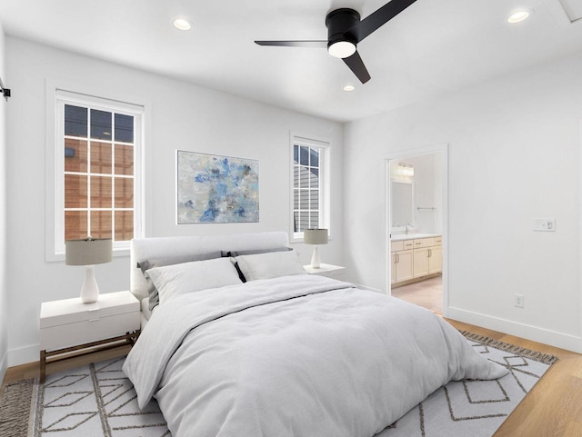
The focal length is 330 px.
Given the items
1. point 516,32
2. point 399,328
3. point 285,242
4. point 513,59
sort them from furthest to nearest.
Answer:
point 285,242 > point 513,59 > point 516,32 > point 399,328

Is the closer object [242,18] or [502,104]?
[242,18]

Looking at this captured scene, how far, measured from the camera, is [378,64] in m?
3.23

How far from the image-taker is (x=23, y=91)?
9.15ft

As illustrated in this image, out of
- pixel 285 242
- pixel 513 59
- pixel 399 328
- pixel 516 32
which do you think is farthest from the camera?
pixel 285 242

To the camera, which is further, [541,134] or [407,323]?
[541,134]

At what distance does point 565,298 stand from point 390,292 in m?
2.17

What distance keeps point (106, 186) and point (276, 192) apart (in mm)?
2027

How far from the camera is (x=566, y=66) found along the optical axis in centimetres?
309

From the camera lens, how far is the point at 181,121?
3645 millimetres

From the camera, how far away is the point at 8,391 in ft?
7.61

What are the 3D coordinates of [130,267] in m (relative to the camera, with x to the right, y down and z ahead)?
(-1.61, 0.49, 3.29)

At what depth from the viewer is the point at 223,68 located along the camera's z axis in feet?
10.9

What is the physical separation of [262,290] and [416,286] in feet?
13.1

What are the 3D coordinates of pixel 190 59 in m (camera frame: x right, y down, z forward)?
(-0.95, -1.51, 3.12)

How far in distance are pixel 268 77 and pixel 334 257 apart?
9.48 ft

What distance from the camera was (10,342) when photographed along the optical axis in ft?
9.06

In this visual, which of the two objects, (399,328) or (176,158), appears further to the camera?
(176,158)

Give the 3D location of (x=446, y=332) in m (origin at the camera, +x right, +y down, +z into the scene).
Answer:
(1.11, 0.82, 2.36)

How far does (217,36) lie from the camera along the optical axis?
107 inches

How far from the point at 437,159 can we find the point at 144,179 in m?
5.84

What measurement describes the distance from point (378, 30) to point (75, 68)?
8.89 ft

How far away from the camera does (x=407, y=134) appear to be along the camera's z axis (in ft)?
14.6
